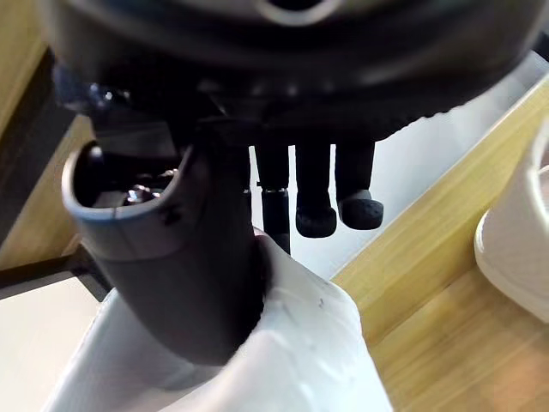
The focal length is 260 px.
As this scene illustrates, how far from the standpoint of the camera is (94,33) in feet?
0.134

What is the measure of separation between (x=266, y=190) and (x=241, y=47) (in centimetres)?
9.5

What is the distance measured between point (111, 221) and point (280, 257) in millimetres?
49

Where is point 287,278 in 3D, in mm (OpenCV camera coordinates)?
(2, 20, 74)

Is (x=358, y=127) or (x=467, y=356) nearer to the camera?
(x=358, y=127)

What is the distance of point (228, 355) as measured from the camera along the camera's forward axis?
0.227 ft

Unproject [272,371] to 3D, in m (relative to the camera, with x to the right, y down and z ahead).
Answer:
(-0.002, 0.033, 0.053)

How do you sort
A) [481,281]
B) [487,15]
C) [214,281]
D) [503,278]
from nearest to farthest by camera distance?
[487,15] → [214,281] → [503,278] → [481,281]

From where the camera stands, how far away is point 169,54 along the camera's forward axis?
0.044m

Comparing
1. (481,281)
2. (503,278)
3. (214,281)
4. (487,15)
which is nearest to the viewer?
(487,15)

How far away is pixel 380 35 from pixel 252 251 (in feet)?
0.185

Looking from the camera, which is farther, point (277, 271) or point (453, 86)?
point (277, 271)

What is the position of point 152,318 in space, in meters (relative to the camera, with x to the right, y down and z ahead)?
(-0.029, 0.024, 0.058)

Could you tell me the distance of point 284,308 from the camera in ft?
0.210

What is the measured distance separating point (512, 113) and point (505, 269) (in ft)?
0.342

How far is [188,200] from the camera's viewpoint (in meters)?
0.050

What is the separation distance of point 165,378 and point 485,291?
0.206 metres

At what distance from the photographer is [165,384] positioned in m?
0.070

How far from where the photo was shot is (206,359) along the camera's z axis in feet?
0.215

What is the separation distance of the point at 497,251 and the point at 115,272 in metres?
0.189

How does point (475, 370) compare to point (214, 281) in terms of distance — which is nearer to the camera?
point (214, 281)

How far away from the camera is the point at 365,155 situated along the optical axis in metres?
0.109

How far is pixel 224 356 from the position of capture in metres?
0.068
